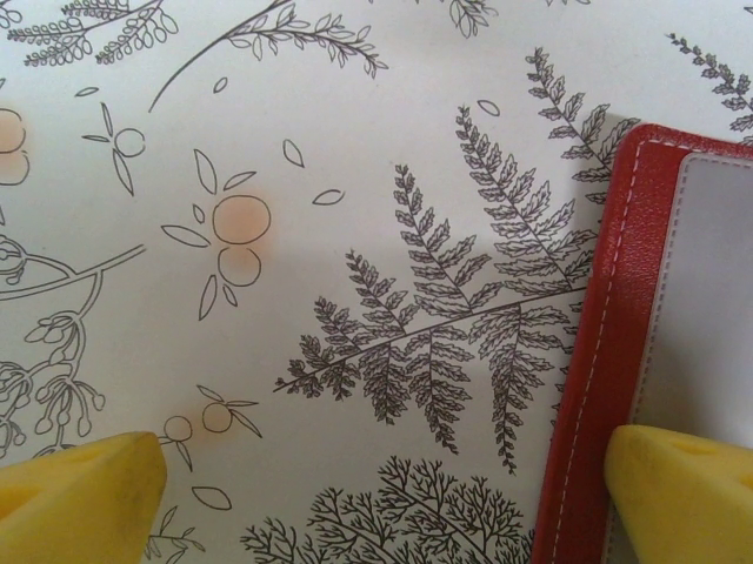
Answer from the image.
In the eye-in-hand camera, how far vertically is the small red leather-like card holder located at (573, 522) from the gripper's approach line? Report lengths in centimeters.
Shift 1.5 centimetres down to line up.
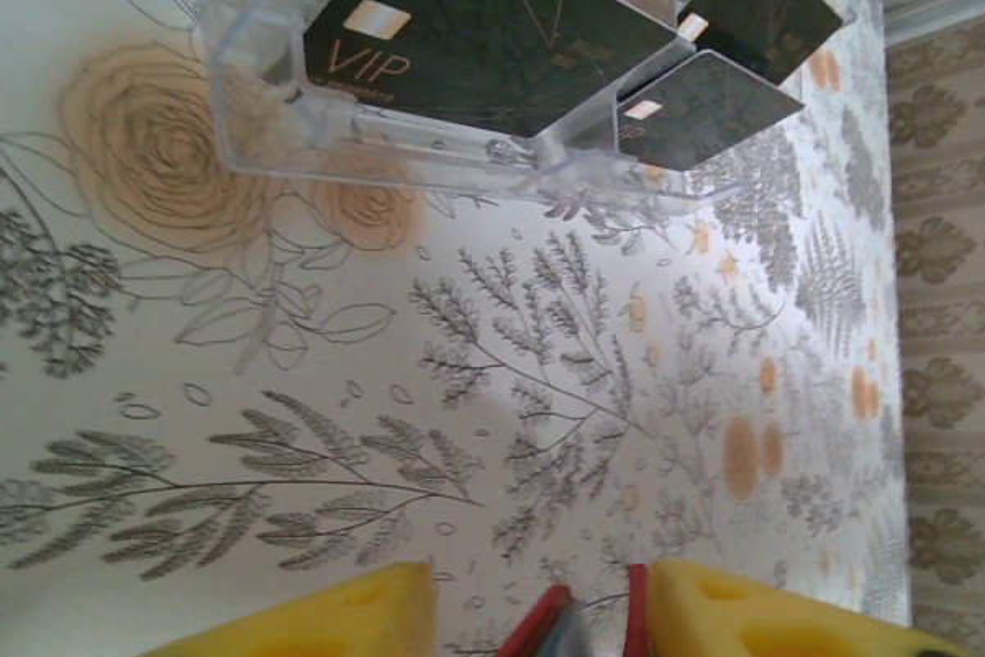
In the eye-in-hand camera, how far vertically is the black VIP card located at (497, 46) from the gripper's approach line? Report lengths in centimeters.
Shift 7.2 centimetres up to line up.
